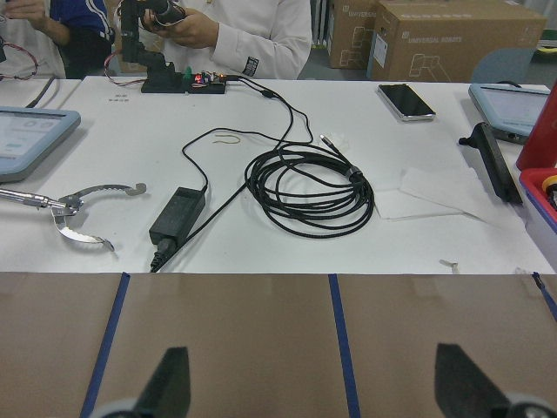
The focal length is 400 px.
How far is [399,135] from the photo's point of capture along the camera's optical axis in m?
0.841

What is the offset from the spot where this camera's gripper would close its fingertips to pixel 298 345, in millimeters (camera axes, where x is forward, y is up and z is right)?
(244, -78, 6)

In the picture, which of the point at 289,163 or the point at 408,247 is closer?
the point at 408,247

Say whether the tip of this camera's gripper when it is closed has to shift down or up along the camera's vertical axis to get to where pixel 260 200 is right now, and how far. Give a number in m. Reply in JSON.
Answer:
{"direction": "up", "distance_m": 0.071}

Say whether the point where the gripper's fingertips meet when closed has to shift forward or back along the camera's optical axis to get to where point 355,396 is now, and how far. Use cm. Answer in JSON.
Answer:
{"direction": "forward", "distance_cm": 20.9}

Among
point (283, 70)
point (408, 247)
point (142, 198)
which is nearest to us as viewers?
point (408, 247)

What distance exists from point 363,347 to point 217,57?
948 mm

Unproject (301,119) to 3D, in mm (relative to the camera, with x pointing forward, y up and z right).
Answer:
(880, 194, 46)

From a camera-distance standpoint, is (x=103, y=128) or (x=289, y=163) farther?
(x=103, y=128)

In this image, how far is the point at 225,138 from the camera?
82.1 centimetres

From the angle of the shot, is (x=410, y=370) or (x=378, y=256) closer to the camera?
(x=410, y=370)

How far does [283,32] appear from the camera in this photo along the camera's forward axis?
1196mm

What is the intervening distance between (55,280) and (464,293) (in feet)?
1.508

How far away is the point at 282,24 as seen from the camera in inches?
46.88

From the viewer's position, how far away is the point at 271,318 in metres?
0.426

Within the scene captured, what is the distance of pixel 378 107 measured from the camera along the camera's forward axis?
0.926 meters

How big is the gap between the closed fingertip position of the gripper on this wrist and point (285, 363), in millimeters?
248

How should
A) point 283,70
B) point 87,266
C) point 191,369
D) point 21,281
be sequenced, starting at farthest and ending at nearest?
point 283,70 > point 87,266 > point 21,281 > point 191,369

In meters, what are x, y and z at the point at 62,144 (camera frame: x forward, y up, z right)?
(0.786, 0.125, -0.424)

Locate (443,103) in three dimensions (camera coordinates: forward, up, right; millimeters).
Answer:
(950, 248, 383)

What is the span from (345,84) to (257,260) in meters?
0.607

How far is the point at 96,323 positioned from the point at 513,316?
44.0 centimetres

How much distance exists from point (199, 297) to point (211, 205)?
0.814 ft

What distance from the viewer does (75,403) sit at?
35.7cm

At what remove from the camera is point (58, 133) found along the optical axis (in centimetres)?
75.7

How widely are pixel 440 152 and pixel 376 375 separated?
0.540 metres

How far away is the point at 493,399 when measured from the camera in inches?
4.32
